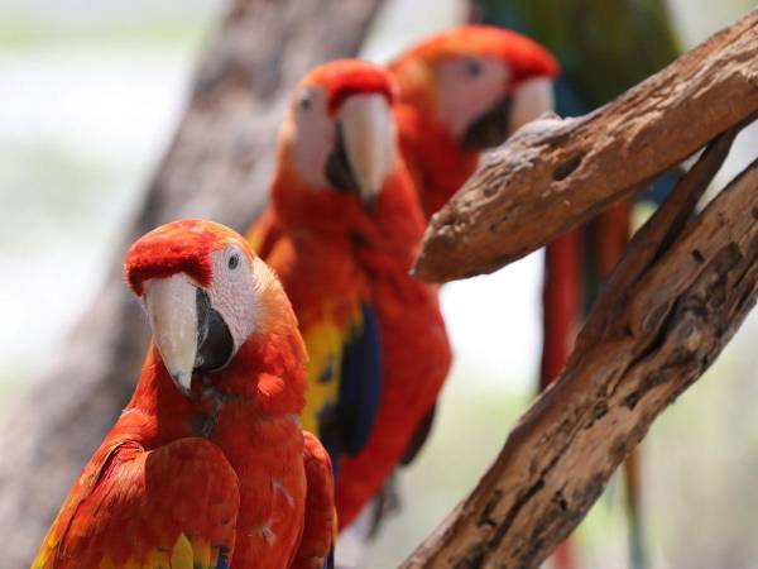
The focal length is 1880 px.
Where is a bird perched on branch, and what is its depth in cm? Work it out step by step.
Position in the image: (355, 273)
Opposite edges: (332, 65), (378, 489)
Apparent size = sqrt((378 - 332)^2 + (489 - 65)^2) = 426 px
Real size: about 31.0 cm
Depth = focal length * real size / apparent size = 1880 * 31.0 / 426 = 136.8 cm
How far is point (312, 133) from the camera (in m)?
1.366
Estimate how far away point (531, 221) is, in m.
1.046
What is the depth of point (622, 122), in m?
1.033
